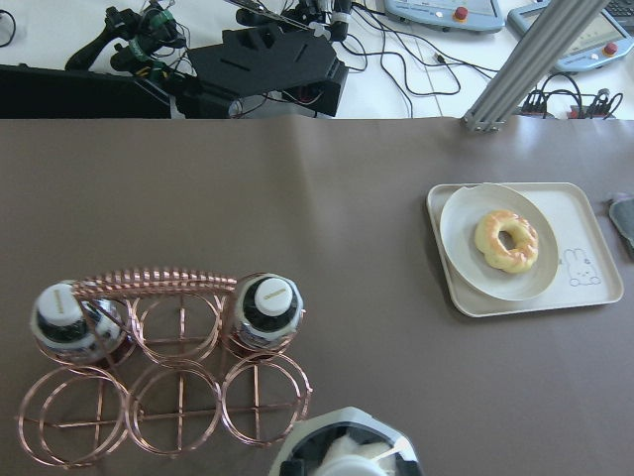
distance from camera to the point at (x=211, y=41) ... 36.6 in
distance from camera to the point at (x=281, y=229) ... 25.9 in
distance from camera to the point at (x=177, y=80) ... 29.7 in
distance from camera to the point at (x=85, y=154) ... 25.3 in
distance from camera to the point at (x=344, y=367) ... 23.4 in
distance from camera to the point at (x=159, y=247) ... 24.0 in
